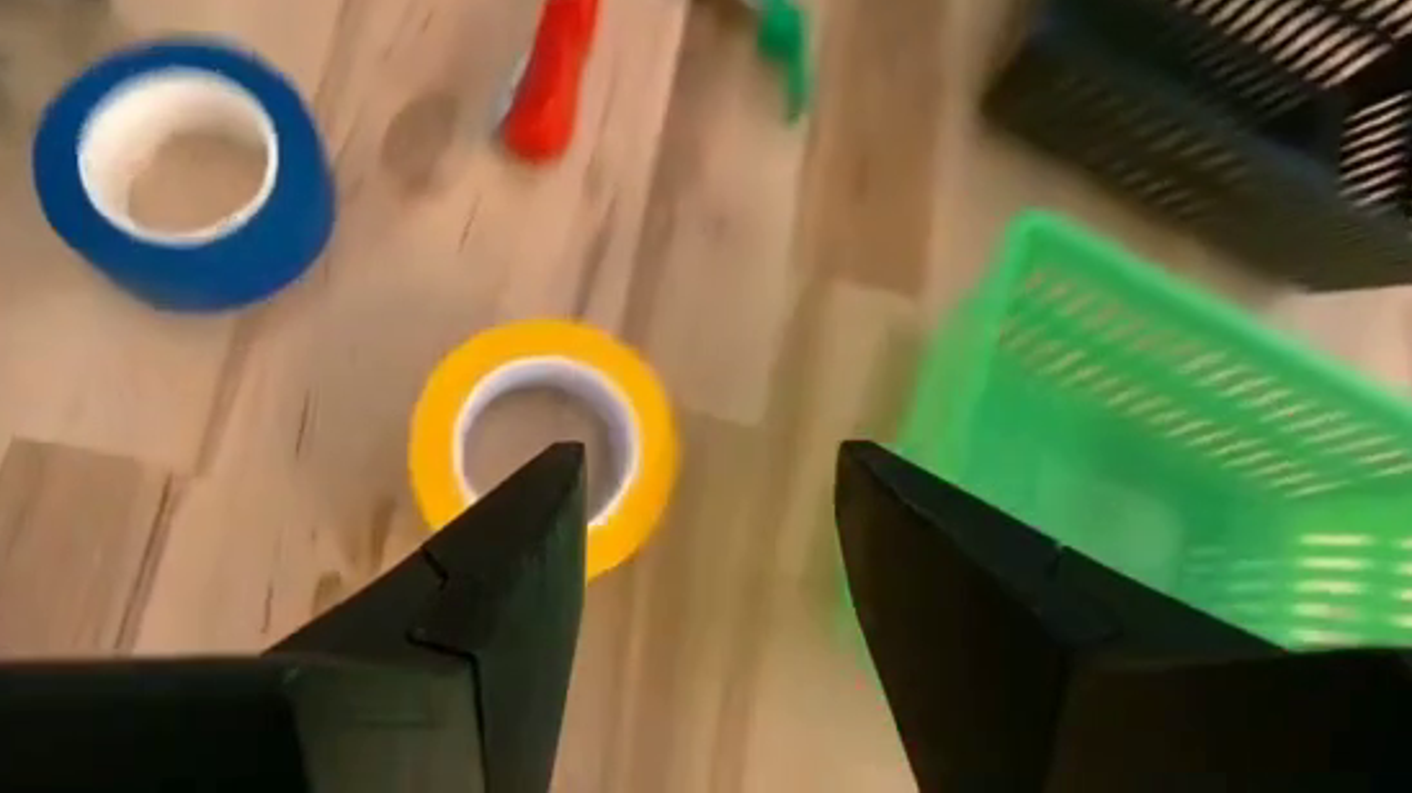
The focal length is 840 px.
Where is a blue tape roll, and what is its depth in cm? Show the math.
Position in the image: (168, 86)
Endpoints: (56, 229), (312, 127)
Size in pixels = √((312 − 56)² + (229 − 127)²) = 276 px
Physical size ≈ 6.2 cm
Distance = focal length × physical size ÷ size in pixels = 840 × 6.2 ÷ 276 = 18.9 cm
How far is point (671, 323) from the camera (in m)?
0.234
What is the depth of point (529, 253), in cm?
23.2
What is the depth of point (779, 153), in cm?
25.5
